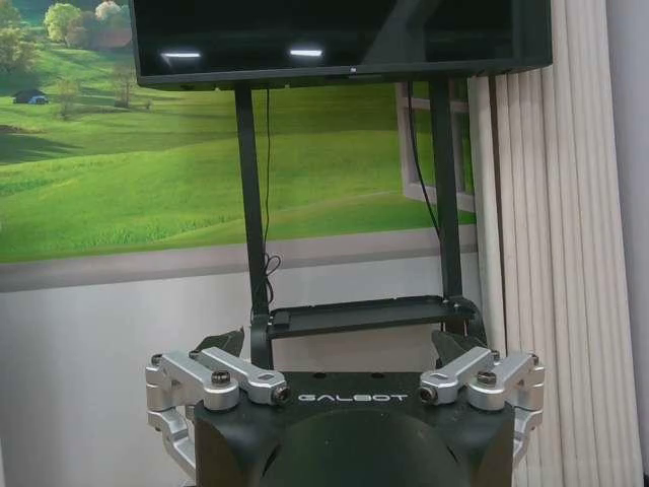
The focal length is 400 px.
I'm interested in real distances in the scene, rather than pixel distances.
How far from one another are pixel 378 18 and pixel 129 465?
137.4 centimetres

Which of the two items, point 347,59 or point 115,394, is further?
point 115,394

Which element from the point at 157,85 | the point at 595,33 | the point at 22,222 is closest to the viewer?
the point at 157,85

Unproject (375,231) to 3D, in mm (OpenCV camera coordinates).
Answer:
(165, -40, 1147)

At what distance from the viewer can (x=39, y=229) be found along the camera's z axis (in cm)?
111.6

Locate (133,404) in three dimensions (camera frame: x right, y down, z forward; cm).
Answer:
(-53.9, 46.3, 114.8)

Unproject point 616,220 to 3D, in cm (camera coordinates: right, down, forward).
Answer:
(78.0, -6.5, 102.9)

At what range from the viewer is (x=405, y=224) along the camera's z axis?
45.23 inches

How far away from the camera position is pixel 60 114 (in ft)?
3.629

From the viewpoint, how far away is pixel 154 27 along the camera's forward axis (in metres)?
0.850

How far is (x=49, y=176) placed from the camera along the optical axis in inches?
43.77

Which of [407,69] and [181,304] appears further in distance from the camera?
[181,304]

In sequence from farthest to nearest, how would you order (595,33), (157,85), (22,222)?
(22,222) > (595,33) > (157,85)

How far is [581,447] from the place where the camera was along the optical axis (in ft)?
3.410

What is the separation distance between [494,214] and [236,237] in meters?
0.706

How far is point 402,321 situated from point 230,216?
56.5 centimetres

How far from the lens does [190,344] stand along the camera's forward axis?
1.146 meters

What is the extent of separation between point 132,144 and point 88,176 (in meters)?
0.152

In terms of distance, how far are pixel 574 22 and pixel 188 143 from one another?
106.8 centimetres

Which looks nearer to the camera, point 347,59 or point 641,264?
point 347,59

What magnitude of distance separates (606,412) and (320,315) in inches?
31.73

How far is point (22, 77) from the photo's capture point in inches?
43.26

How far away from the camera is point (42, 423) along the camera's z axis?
1140 millimetres
